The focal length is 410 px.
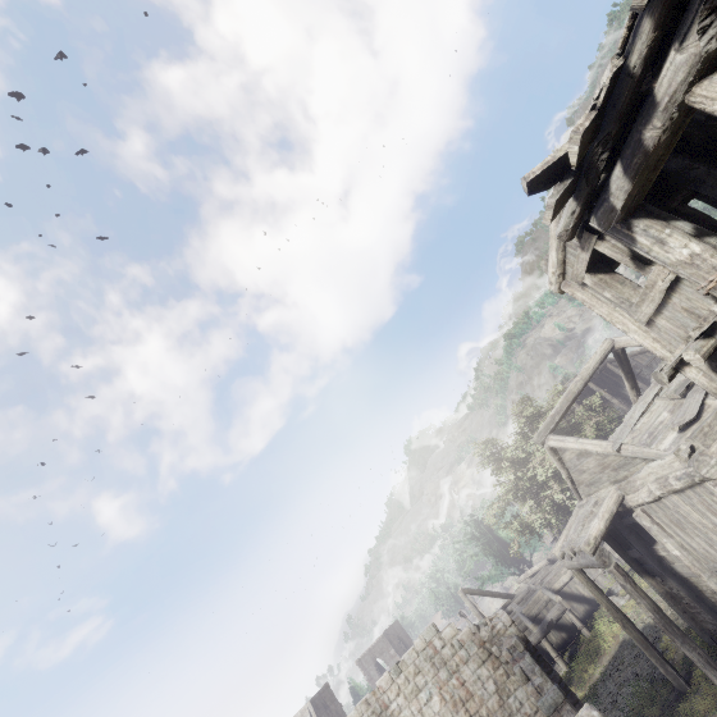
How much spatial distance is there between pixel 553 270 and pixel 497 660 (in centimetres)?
1575

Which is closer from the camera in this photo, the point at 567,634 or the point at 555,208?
the point at 555,208

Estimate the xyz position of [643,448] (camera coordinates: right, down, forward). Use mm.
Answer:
(7827, 2421, 11658)

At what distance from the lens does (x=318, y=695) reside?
42046mm

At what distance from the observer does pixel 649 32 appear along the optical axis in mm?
4308

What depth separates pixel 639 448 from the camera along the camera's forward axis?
11.8m

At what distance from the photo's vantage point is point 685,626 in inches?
734

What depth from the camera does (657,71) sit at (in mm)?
4686

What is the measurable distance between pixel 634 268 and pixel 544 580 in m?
30.9

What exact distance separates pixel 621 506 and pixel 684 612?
565cm

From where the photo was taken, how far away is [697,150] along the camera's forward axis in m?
6.86

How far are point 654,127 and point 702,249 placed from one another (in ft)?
6.50

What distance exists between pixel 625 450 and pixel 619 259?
7.41m

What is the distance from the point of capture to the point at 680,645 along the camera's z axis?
492 inches

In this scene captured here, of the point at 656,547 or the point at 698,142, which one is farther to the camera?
the point at 656,547

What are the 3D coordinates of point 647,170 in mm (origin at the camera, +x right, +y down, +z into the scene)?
(3892, -2557, 5536)

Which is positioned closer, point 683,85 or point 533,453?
point 683,85

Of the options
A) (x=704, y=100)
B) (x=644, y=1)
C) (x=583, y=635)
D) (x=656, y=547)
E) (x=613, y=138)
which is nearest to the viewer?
(x=644, y=1)

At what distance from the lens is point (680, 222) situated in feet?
20.5

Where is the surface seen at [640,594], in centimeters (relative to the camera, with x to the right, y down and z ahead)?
(855, 709, 1307)

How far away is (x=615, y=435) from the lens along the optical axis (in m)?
12.7

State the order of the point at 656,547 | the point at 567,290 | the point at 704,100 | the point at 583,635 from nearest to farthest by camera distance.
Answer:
the point at 704,100, the point at 567,290, the point at 656,547, the point at 583,635

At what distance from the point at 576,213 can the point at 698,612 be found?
1713 centimetres
